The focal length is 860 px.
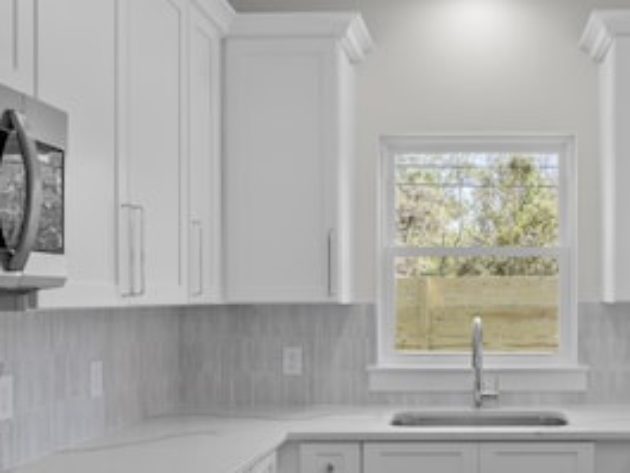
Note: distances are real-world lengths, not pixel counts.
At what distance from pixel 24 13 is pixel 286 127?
1553 mm

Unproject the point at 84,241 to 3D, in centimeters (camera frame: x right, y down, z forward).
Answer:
(-55, 2, 225)

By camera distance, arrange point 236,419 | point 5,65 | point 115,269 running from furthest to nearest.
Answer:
point 236,419, point 115,269, point 5,65

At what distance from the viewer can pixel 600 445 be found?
2.83 m

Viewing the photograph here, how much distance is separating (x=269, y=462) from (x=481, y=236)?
141 centimetres

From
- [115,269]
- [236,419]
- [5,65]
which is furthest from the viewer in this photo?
[236,419]

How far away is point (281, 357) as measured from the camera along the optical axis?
12.1ft

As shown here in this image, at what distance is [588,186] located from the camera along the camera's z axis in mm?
3519

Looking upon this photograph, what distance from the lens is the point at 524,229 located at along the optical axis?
363cm

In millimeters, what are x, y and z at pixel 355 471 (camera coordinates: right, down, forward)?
(145, 819, 2955)

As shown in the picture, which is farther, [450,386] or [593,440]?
[450,386]

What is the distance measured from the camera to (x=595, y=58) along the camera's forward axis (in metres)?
3.52

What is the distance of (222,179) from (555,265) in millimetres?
1423

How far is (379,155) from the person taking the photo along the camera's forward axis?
3709 mm

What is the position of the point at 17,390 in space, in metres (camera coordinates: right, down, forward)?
(-0.80, 0.43, 2.51)

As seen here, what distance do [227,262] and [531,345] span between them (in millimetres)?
1308

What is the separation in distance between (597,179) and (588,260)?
0.34 meters

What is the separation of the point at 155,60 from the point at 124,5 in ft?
0.87

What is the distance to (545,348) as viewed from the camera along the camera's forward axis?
356cm

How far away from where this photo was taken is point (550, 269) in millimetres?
3605

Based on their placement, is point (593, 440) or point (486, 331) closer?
point (593, 440)

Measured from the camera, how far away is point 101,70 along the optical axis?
7.78 ft
